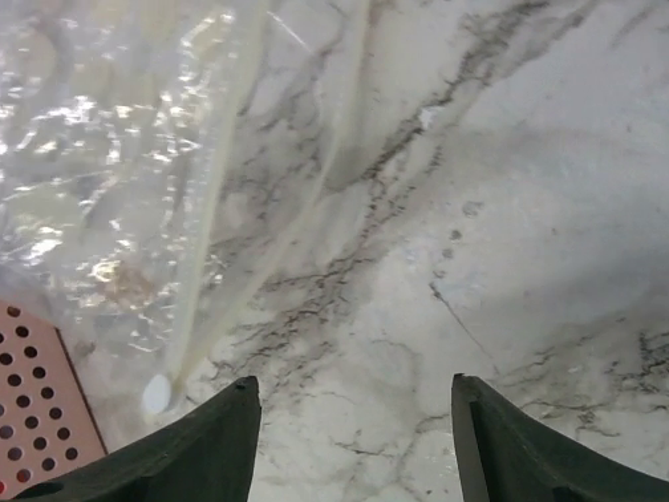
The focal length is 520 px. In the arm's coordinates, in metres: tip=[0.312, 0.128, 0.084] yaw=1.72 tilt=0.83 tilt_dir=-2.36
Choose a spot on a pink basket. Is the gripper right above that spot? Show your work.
Pink basket: pixel (21, 425)
Going straight down, the gripper lands at: (460, 336)
Gap right in the image ~ -0.279 m
Gap up in the image ~ -0.083 m
Image right, in the arm's axes = (cos(yaw), sin(yaw)) = (cos(1.72), sin(1.72)) = (-0.149, 0.989)
Image up, in the arm's axes = (-sin(yaw), cos(yaw)) = (-0.989, -0.149)
Move = gap right * image right + gap up * image up = -0.279 * (-0.149, 0.989) + (-0.083) * (-0.989, -0.149) = (0.124, -0.264) m
New position = tip + move = (0.312, 0.128) + (0.124, -0.264) = (0.436, -0.136) m
Distance to move = sqrt(0.124**2 + (-0.264)**2) = 0.292 m
Lined up (within 0.02 m)? 0.292 >= 0.02, so no
